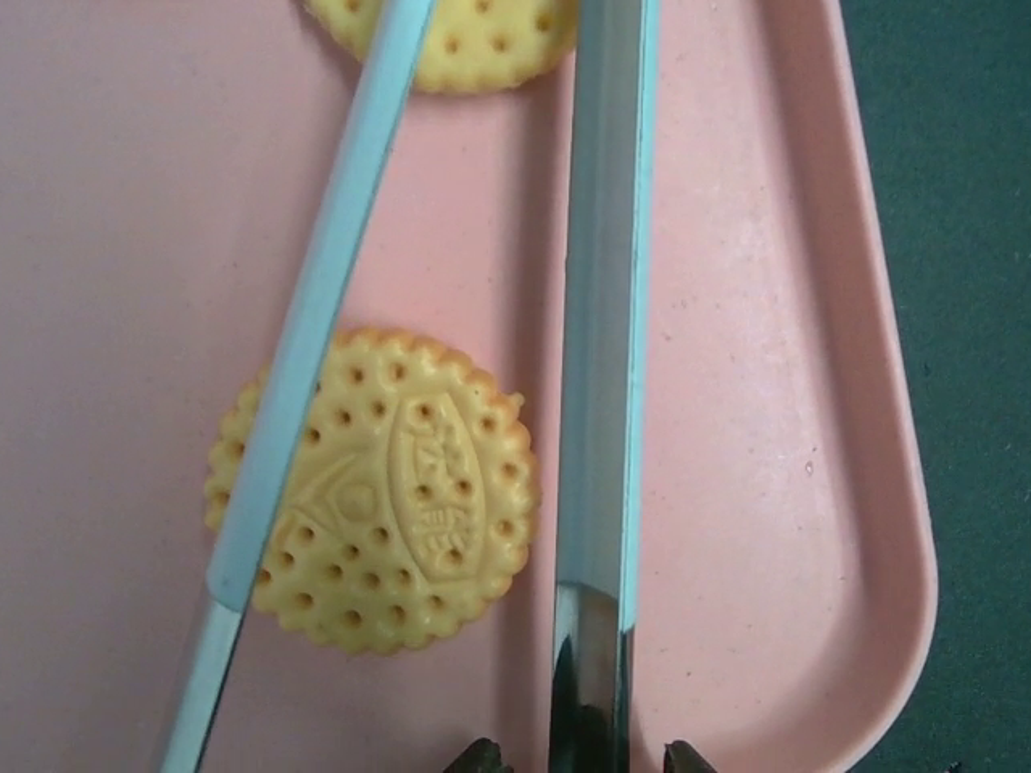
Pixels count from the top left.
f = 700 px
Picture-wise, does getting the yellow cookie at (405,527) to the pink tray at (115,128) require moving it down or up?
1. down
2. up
2.
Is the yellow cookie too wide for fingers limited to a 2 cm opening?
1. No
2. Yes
2.
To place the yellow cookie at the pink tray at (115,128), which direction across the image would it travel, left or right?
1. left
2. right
1.
